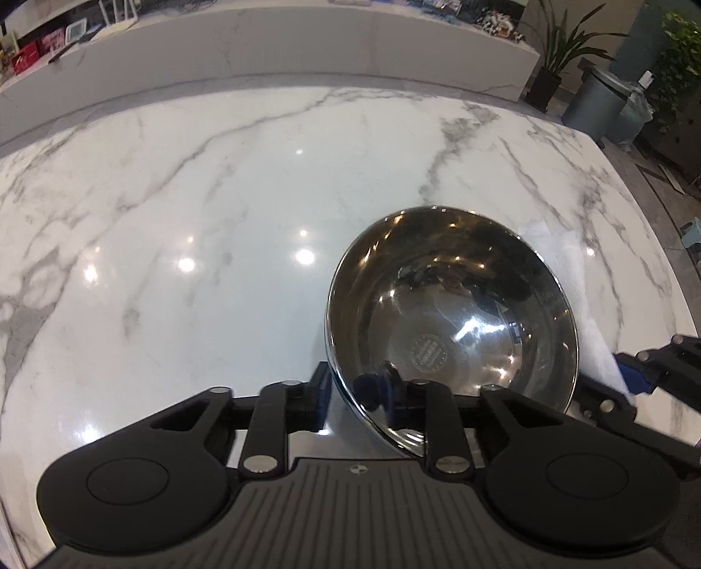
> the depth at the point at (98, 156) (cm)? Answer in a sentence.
The photo places the point at (98, 156) at a depth of 24.2 centimetres.
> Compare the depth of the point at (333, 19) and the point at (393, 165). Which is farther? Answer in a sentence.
Of the point at (333, 19) and the point at (393, 165), the one with the larger depth is the point at (333, 19).
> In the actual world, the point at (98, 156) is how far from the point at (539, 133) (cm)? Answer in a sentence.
The vector from the point at (98, 156) to the point at (539, 133) has a length of 55.7 centimetres.
